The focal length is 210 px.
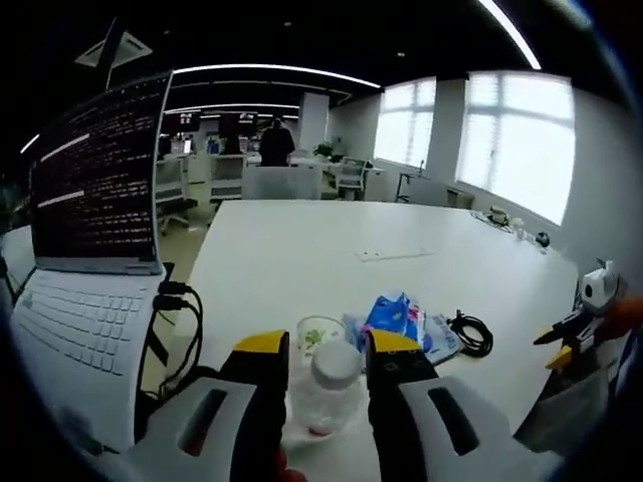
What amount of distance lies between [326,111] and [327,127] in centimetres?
55.9

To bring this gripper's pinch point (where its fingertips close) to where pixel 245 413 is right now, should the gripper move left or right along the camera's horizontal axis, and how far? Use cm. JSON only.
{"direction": "left", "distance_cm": 2.3}

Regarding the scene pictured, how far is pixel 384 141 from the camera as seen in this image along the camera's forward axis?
4156 mm

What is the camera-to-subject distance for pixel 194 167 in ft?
13.828

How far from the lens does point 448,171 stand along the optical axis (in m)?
2.651

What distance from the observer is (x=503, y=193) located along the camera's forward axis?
1886 mm

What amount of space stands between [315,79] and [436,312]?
5791mm

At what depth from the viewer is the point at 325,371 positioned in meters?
0.103

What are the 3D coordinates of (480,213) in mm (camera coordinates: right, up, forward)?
(1367, 231, 1525)

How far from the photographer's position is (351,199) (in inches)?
144.54

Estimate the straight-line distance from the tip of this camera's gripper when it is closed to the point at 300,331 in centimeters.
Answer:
17.8

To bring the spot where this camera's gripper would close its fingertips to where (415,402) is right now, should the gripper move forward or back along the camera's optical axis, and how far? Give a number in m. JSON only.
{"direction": "back", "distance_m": 0.077}

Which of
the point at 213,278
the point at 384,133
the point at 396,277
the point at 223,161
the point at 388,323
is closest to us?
the point at 388,323

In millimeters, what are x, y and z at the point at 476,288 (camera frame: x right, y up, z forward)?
(430, -142, 490)

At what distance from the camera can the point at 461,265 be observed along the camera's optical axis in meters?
0.609

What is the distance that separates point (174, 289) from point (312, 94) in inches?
246.78

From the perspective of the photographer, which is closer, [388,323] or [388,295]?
[388,323]

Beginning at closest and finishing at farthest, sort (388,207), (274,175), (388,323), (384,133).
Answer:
1. (388,323)
2. (274,175)
3. (388,207)
4. (384,133)

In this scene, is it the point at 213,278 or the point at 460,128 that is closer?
the point at 213,278

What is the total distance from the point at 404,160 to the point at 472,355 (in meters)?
3.986

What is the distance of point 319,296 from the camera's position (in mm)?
424

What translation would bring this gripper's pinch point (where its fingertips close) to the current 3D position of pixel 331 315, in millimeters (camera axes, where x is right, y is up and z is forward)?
(9, -92, 254)

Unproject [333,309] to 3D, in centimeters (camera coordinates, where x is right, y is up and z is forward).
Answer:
(1.1, -13.5, 39.2)

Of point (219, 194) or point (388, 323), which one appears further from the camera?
point (219, 194)

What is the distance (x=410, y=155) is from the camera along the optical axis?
3.499 metres

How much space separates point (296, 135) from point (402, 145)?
326.4 cm

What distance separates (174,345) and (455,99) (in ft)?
12.007
